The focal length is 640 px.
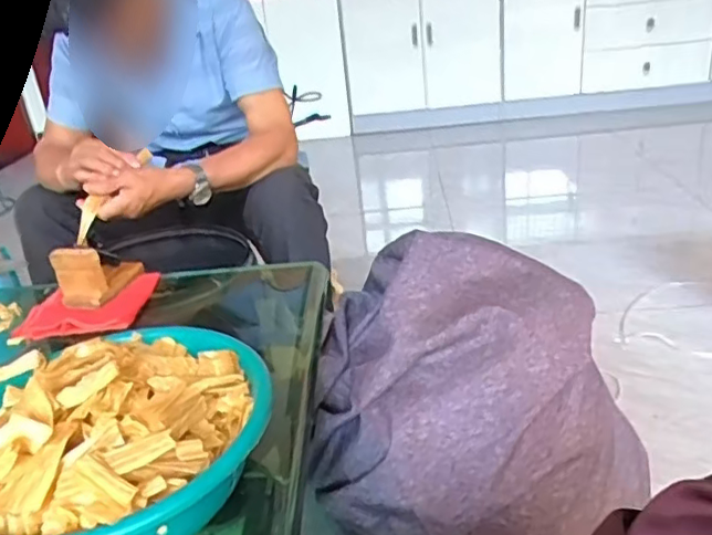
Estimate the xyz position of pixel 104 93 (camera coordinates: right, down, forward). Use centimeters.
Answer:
(-49.9, -34.6, 127.9)

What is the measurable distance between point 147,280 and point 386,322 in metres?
0.393

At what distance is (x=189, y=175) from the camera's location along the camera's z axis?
1.035 meters

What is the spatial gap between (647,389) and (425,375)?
2.687 feet

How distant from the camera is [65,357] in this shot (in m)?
0.615

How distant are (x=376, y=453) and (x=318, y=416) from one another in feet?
0.284

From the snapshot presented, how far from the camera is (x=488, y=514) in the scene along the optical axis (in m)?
0.708

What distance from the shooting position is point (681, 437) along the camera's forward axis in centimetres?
117.2

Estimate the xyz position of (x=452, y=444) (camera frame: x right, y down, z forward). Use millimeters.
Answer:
(109, 201, 729)

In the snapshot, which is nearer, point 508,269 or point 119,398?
point 119,398

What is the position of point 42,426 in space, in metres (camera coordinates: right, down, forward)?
(-0.235, 0.119, 0.484)

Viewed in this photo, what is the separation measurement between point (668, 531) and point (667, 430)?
1027 mm

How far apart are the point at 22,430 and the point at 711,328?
150.8cm

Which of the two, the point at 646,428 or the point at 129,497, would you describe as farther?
the point at 646,428

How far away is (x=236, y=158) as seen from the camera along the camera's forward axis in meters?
1.277

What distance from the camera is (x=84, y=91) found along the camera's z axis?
1.283 meters

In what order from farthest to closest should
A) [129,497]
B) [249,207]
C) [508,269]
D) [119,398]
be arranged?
[249,207] > [508,269] > [119,398] > [129,497]

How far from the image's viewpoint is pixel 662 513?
30.6 cm

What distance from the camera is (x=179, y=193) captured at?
105.3 cm

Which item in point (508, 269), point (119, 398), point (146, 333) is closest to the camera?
point (119, 398)

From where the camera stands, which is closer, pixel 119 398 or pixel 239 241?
pixel 119 398

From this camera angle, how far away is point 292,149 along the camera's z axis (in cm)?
121.3

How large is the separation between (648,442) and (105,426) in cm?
103.6
